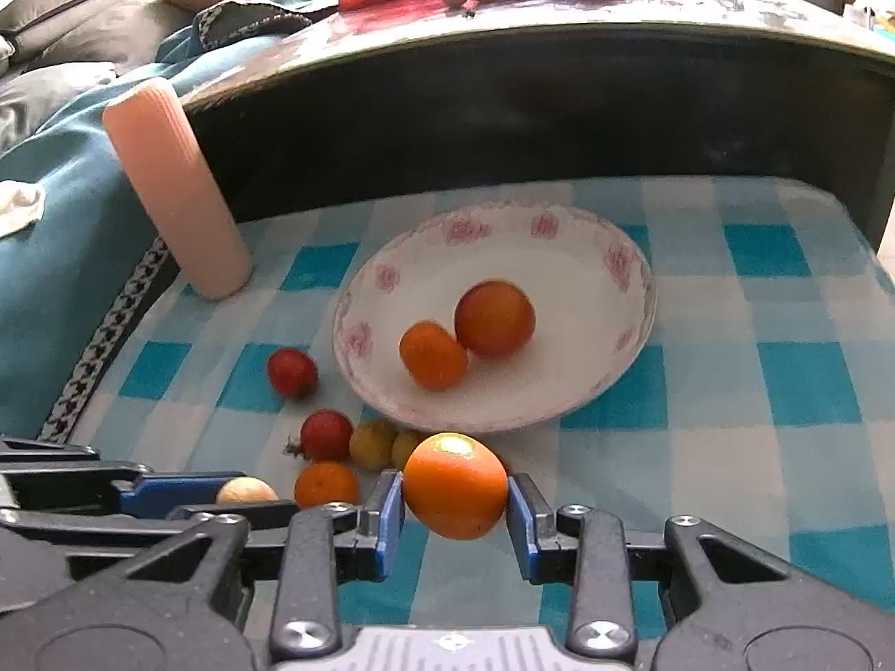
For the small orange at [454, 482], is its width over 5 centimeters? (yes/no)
No.
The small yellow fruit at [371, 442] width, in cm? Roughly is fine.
roughly 2 centimeters
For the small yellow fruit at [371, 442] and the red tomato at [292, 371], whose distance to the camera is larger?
The more distant is the red tomato.
